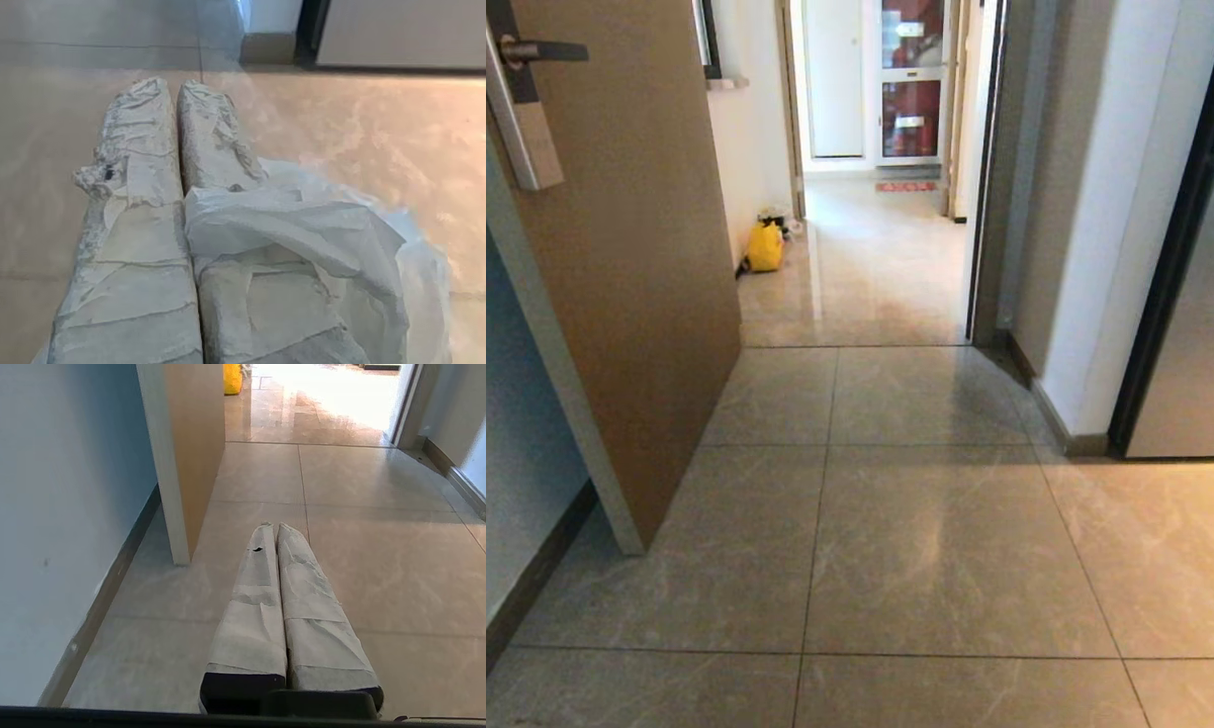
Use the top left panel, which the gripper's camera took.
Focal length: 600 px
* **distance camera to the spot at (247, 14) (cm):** 132
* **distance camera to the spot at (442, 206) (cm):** 111
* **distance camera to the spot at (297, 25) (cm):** 130
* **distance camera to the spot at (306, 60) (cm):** 136
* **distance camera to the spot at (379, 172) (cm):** 115
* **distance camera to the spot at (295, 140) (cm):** 118
